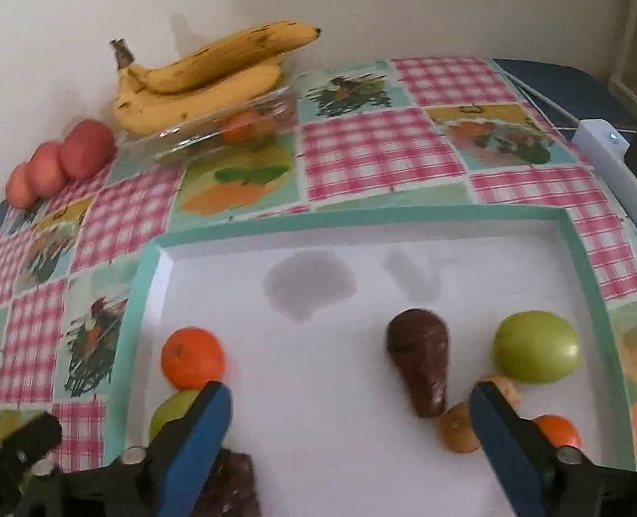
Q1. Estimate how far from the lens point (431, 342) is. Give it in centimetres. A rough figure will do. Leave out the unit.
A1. 16

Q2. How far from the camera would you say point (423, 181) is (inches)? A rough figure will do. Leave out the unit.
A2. 10

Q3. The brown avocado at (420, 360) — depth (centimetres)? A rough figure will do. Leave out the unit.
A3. 15

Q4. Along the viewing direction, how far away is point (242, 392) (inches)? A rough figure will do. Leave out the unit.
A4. 7

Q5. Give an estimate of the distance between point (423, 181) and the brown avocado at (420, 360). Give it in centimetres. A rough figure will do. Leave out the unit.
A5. 15

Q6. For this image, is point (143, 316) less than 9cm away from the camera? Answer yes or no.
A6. No.

